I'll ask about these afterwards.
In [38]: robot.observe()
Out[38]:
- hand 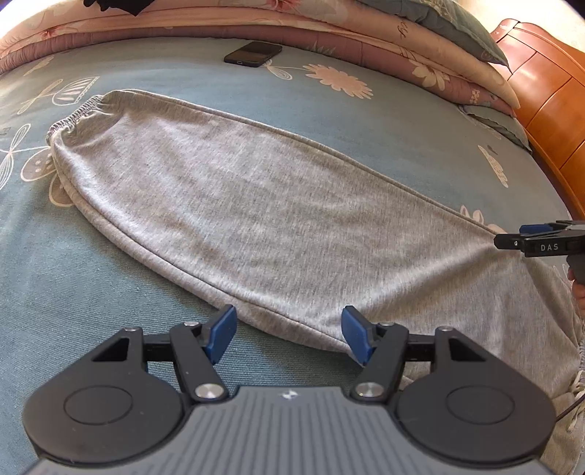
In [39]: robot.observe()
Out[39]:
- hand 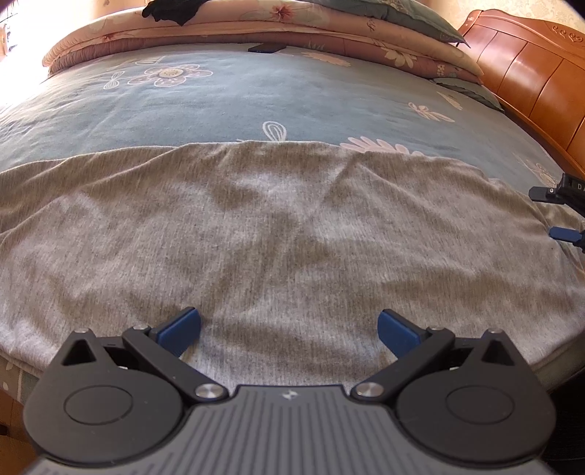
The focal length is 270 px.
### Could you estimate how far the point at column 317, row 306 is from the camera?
Estimated at 6.2 inches.

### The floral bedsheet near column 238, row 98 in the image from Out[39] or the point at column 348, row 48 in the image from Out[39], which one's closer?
Pretty sure it's the floral bedsheet near column 238, row 98 in the image from Out[39].

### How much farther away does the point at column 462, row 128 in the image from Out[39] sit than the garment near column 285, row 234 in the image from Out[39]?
By about 10.8 inches.

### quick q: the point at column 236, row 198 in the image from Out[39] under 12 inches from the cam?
yes

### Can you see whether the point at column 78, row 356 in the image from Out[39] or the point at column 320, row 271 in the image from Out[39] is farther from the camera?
The point at column 320, row 271 in the image from Out[39] is the more distant one.

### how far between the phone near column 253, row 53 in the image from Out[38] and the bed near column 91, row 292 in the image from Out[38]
They're about 20.8 inches apart.

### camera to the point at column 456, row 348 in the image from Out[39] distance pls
Around 3.0 inches.

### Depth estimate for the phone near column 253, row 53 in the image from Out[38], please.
Estimated at 17.8 inches.

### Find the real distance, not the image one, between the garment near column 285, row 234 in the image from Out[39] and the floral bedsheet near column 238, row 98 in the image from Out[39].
Just about 10.7 inches.

